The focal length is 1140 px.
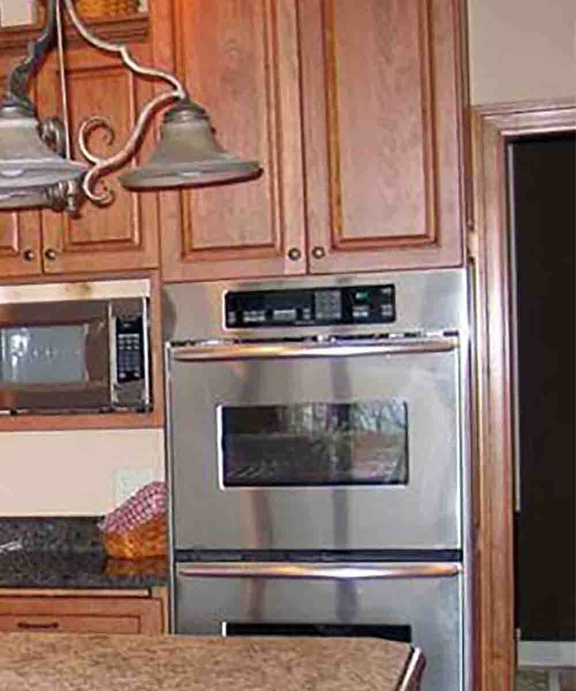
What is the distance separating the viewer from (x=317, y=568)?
2912mm

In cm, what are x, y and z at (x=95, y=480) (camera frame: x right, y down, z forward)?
(-60, 42, 357)

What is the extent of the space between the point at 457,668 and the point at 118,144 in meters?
1.65

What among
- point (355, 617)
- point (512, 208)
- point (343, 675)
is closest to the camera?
point (343, 675)

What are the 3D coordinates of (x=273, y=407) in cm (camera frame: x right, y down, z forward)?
(-4, 16, 296)

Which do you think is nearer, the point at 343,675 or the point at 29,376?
the point at 343,675

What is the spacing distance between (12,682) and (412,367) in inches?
63.0

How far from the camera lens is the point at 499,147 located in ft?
10.8

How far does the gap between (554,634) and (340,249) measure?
9.35 ft

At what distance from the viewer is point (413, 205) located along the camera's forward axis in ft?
9.59

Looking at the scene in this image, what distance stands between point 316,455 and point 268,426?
0.15 m

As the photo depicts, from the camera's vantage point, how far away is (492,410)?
10.8ft

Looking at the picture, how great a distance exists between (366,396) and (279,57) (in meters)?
0.92

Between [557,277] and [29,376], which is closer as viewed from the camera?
[29,376]

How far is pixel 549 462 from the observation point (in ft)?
16.9

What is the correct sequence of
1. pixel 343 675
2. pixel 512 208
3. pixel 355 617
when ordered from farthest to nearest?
1. pixel 512 208
2. pixel 355 617
3. pixel 343 675

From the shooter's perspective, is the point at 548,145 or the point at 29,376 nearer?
the point at 29,376

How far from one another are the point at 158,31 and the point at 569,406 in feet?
9.29

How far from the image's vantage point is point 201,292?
301 cm

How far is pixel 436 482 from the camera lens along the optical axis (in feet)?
9.40

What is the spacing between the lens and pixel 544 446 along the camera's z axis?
5137 millimetres

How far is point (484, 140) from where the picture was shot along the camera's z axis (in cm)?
328

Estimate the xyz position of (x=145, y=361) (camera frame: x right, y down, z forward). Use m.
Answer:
(-0.39, 0.04, 3.10)
